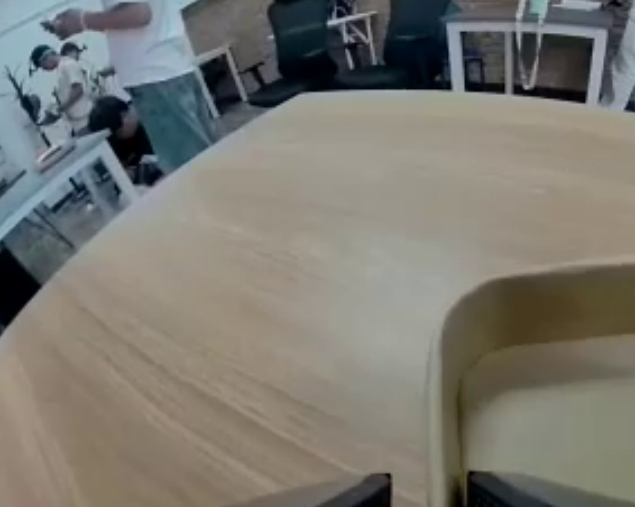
**How far from the camera would you say point 597,164 is?**
22.8 centimetres.

**quick check: point 223,312 or point 425,281 closer to cam?**
Point 425,281.

**What's nearer the camera in this picture, point 600,182 or point 158,144?**
Point 600,182.

**I'd like the distance from the camera to point 328,290.**
21.2 centimetres.

**Looking at this photo, what's the depth of point 539,104?**
35.6 centimetres.

